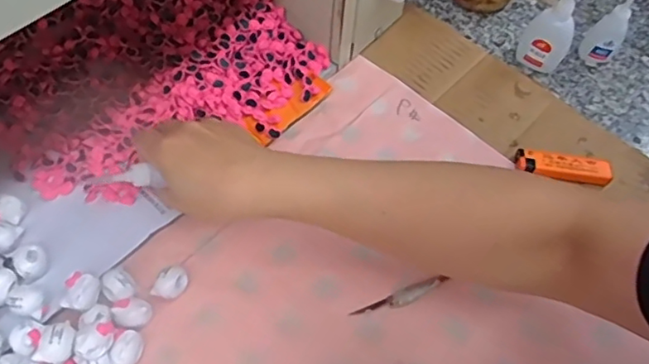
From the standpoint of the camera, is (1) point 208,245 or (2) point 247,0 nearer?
(1) point 208,245

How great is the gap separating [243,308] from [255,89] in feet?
0.64

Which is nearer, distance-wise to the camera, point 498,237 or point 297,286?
point 498,237

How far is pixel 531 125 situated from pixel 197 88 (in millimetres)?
306

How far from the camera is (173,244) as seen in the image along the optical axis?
17.42 inches

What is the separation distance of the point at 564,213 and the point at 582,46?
308 mm

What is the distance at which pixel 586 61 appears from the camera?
0.60 metres

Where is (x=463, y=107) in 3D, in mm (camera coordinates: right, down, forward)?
(132, -71, 548)

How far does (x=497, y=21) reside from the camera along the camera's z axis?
0.63 metres

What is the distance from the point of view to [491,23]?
2.056 ft

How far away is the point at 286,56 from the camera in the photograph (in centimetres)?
53.2

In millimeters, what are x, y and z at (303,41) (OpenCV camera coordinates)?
(-20, -133, 549)

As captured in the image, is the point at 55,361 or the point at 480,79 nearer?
the point at 55,361

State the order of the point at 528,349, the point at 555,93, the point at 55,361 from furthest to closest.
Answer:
the point at 555,93 > the point at 528,349 > the point at 55,361

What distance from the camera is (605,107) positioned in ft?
1.86

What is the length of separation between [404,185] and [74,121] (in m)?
0.29

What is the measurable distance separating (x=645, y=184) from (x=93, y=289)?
46.0 centimetres

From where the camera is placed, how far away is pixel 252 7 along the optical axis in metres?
0.54

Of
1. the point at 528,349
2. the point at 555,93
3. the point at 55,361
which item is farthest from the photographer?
the point at 555,93

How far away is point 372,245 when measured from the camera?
1.301 ft

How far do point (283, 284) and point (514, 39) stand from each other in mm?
373

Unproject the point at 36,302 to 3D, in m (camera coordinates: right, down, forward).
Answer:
(-0.196, 0.082, 0.394)

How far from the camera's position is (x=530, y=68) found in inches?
23.08
